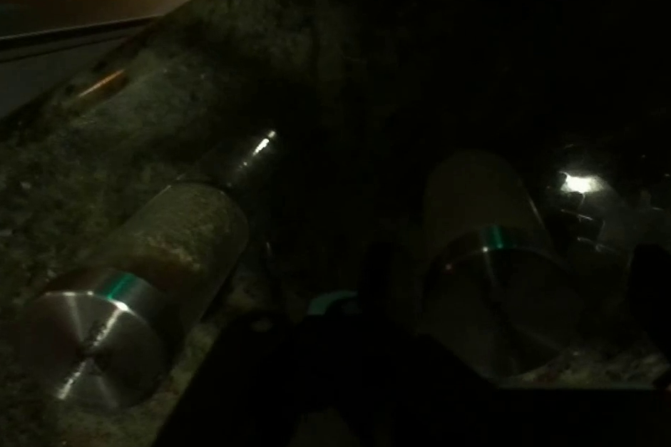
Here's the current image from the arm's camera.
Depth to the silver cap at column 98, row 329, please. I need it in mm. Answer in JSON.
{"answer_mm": 149}
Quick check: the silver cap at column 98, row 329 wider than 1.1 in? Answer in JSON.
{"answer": true}
